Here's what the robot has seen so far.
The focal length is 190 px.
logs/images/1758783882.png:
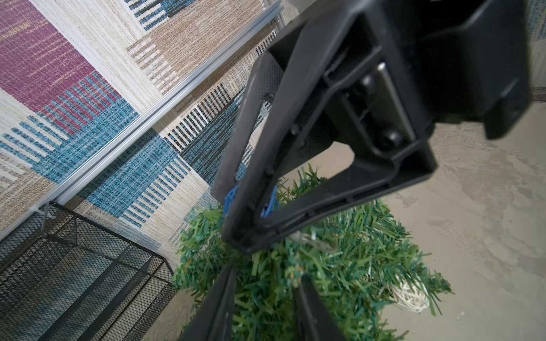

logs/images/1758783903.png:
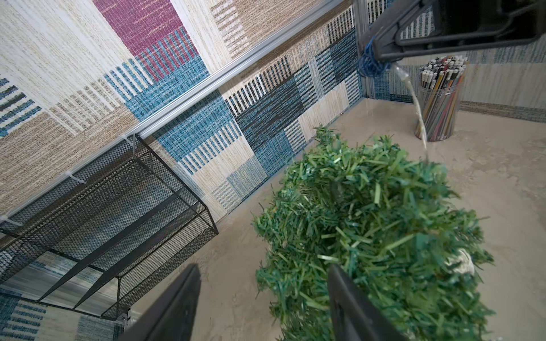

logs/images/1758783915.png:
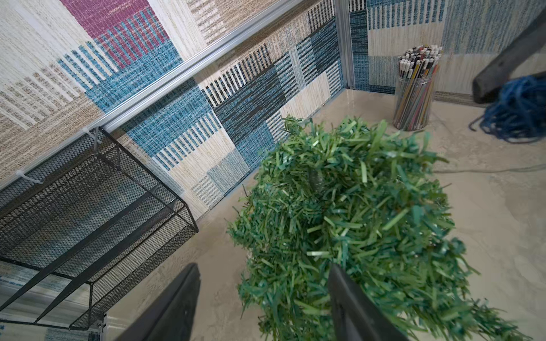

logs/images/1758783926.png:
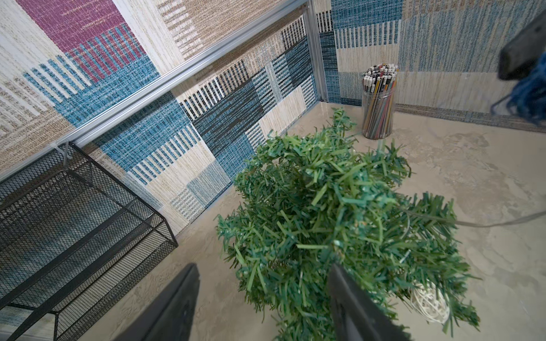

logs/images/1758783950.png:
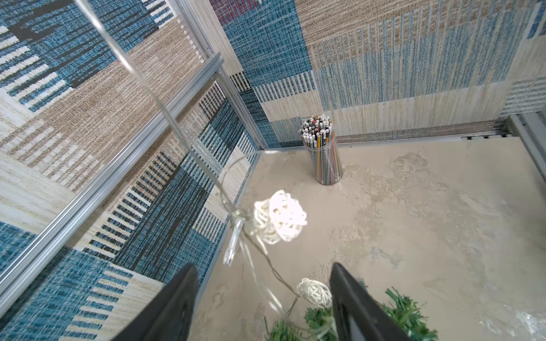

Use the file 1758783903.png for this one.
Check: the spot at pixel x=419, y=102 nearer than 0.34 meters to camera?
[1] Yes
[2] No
[2] No
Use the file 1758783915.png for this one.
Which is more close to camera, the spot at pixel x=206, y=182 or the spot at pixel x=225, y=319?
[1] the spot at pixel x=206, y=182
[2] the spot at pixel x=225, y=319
[2] the spot at pixel x=225, y=319
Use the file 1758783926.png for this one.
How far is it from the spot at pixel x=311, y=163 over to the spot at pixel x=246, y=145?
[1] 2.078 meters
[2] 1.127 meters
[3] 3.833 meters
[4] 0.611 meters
[4] 0.611 meters
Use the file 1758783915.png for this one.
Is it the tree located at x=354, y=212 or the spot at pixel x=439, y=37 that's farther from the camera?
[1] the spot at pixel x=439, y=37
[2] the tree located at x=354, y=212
[1] the spot at pixel x=439, y=37
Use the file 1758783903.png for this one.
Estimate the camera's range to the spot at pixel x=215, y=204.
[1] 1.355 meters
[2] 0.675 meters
[2] 0.675 meters
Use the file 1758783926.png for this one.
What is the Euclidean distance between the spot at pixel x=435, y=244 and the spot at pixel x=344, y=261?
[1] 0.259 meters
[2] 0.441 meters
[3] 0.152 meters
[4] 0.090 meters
[4] 0.090 meters
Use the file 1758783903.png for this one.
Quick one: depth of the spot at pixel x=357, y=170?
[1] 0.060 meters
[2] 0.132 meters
[2] 0.132 meters
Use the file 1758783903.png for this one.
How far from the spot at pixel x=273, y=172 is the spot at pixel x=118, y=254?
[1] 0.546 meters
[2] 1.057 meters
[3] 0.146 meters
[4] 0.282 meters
[1] 0.546 meters
